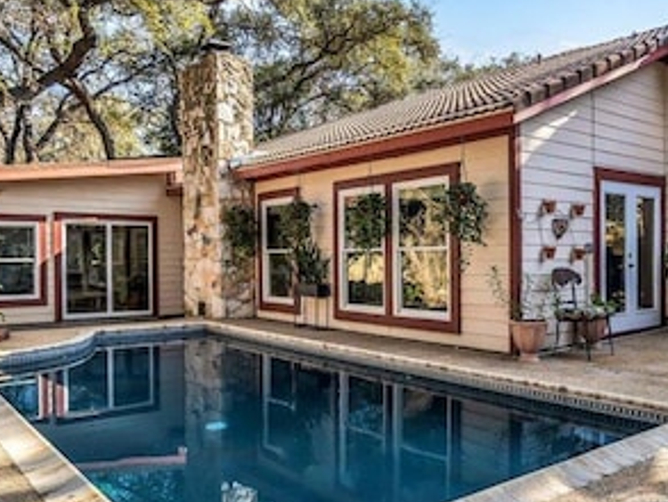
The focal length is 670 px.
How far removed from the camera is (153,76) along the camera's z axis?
19881 millimetres

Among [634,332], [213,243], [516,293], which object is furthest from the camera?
[213,243]

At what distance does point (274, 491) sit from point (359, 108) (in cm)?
1732

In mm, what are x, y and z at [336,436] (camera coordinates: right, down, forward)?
(42, 1599, 5802)

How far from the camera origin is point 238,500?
14.5 feet

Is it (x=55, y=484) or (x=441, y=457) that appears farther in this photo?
(x=441, y=457)

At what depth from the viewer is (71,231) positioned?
1338 centimetres

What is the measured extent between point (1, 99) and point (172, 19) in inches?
149

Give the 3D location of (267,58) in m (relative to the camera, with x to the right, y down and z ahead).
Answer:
(-1.85, -5.66, 20.23)

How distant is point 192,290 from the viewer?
43.5 feet

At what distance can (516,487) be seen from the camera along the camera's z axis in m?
3.49

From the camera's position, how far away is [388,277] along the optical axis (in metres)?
9.59

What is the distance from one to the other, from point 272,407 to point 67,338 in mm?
4870

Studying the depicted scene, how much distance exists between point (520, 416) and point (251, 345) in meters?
5.34

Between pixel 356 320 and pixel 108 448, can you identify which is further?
pixel 356 320

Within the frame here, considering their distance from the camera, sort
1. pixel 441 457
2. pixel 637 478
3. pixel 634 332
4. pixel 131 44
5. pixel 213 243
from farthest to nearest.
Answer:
1. pixel 131 44
2. pixel 213 243
3. pixel 634 332
4. pixel 441 457
5. pixel 637 478

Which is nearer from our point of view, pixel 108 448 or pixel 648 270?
pixel 108 448

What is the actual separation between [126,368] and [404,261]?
400 centimetres

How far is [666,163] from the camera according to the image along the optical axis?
9.22 metres

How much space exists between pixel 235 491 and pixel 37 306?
9756 millimetres

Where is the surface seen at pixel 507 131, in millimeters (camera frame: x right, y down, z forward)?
(2037, -1390, 7688)

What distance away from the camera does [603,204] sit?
27.3 ft

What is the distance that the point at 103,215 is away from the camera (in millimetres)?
13641
